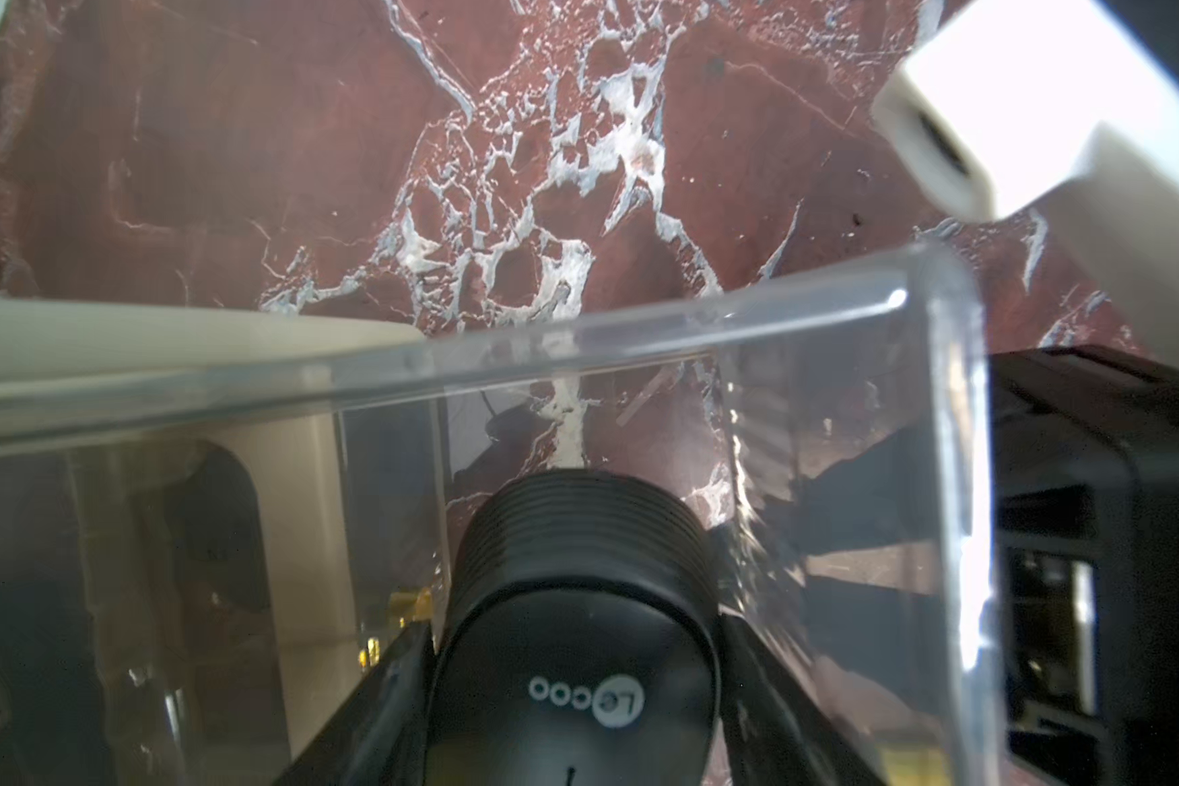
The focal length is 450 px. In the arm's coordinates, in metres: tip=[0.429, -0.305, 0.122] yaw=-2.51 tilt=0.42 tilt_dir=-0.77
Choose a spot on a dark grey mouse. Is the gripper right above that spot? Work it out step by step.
Dark grey mouse: pixel (582, 608)
Where the gripper would land: (572, 635)
Gap right in the picture: about 0.003 m
Gap up in the picture: about 0.016 m
Picture right, in the arm's axes = (cos(yaw), sin(yaw)) = (cos(-2.51), sin(-2.51)) = (-0.807, -0.590)
Picture up, in the arm's axes = (-sin(yaw), cos(yaw)) = (0.590, -0.807)
Move = gap right * picture right + gap up * picture up = 0.003 * (-0.807, -0.590) + 0.016 * (0.590, -0.807) = (0.007, -0.015) m
Goal = tip + move = (0.429, -0.305) + (0.007, -0.015) = (0.436, -0.320) m
Length of the move = sqrt(0.007^2 + (-0.015)^2) = 0.017 m
Lined up (within 0.02 m)? 0.017 < 0.02, so yes
